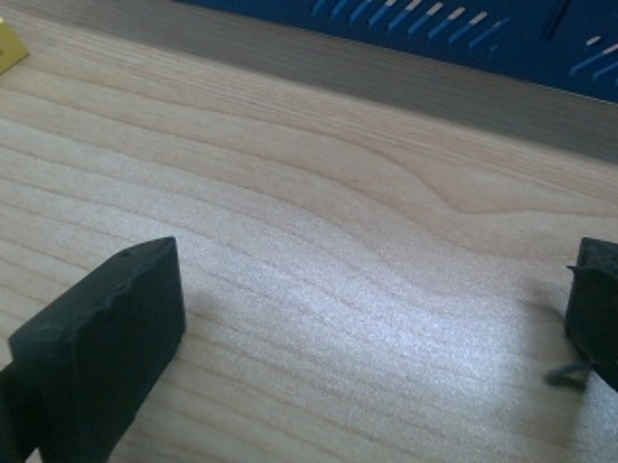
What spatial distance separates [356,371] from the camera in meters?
0.092

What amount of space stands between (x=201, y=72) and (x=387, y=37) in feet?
0.200

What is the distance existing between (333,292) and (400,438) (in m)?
0.035

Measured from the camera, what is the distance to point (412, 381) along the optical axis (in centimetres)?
9.0

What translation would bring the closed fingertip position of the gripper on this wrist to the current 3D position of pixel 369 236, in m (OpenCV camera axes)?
(-0.001, -0.005, -0.004)

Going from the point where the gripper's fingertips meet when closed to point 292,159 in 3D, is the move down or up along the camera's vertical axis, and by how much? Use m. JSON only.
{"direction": "up", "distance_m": 0.027}

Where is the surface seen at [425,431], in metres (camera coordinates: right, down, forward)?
(0.024, 0.042, 0.086)

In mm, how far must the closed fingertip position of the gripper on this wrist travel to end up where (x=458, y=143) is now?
42

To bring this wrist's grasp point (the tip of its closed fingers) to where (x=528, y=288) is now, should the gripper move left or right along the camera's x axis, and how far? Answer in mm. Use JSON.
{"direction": "right", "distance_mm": 37}

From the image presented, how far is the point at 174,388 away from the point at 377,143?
0.082m

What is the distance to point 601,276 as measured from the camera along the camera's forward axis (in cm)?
6.7

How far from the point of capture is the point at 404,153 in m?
0.118

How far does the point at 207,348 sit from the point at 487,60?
0.116 meters

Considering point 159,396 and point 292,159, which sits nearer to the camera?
point 159,396

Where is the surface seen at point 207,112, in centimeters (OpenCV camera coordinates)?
(-3.0, -3.6, 13.0)

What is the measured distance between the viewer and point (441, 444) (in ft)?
0.276

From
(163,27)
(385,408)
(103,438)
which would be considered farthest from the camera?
(163,27)

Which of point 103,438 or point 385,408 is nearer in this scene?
point 103,438

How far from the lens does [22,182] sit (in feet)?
0.398

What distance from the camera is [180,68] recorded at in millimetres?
139

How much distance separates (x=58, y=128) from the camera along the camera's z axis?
130 millimetres

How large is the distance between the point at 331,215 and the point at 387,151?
0.086ft

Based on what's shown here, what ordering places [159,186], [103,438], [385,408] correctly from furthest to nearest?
[159,186]
[385,408]
[103,438]

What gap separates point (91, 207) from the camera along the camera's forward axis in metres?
0.116

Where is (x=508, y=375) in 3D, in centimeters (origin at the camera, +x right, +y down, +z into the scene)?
(4.4, 3.2, 9.0)

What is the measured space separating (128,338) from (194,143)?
6.9cm

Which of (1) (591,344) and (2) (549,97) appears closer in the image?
(1) (591,344)
